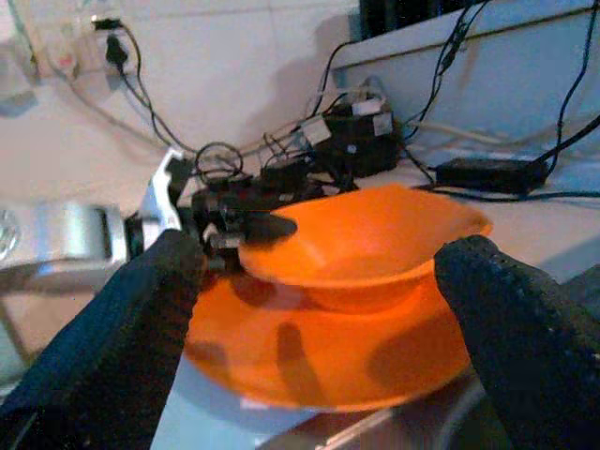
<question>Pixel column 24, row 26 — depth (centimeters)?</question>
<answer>Approximately 59.0 centimeters.</answer>
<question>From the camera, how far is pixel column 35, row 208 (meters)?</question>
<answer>The depth is 0.236 meters.</answer>
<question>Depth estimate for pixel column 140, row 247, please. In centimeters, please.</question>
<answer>Depth: 26.9 centimeters.</answer>
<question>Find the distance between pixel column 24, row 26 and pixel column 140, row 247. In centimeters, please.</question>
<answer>That's roughly 56.3 centimeters.</answer>
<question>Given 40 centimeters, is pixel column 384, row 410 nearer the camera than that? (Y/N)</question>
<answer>Y</answer>
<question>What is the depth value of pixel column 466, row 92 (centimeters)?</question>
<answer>Roughly 55.1 centimeters.</answer>
